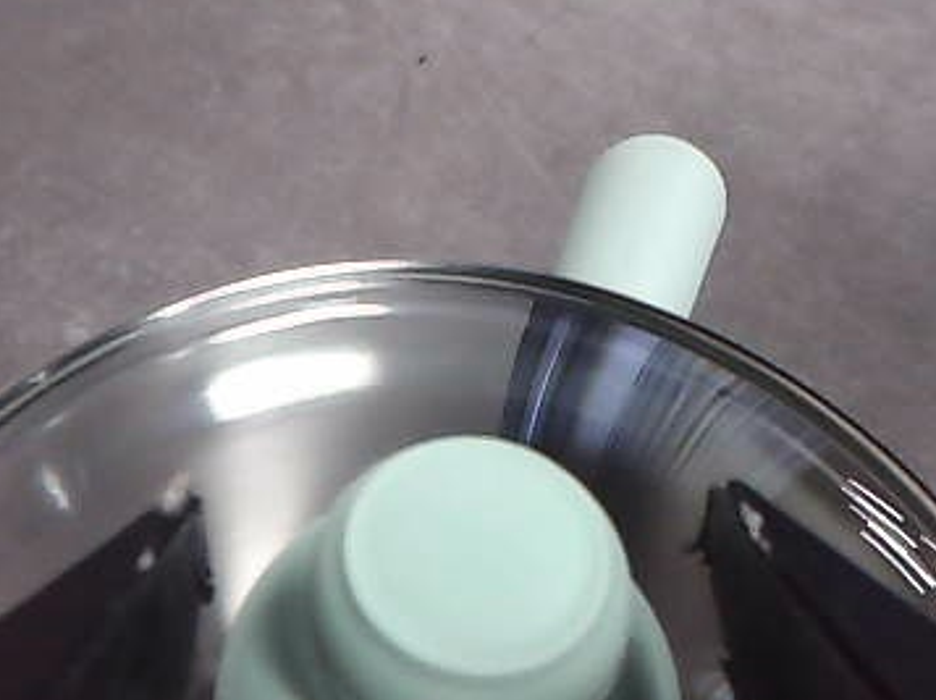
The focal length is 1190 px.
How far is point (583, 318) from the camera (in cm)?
18.9
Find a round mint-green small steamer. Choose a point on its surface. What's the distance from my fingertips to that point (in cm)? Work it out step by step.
Where the fingertips would meet: pixel (470, 526), depth ≈ 12.3 cm
Round mint-green small steamer: pixel (449, 690), depth ≈ 10.4 cm
Forward = object depth - fingertip depth = 10.4 - 12.3 = -1.9 cm
Right of the fingertips ≈ -0.2 cm
Down from the fingertips ≈ 1.0 cm
Straight-line distance = √(forward² + right² + down²) = √((-1.9)² + (-0.2)² + 1.0²) = 2.2 cm
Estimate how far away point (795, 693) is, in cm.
9.7
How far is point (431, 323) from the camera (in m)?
0.191
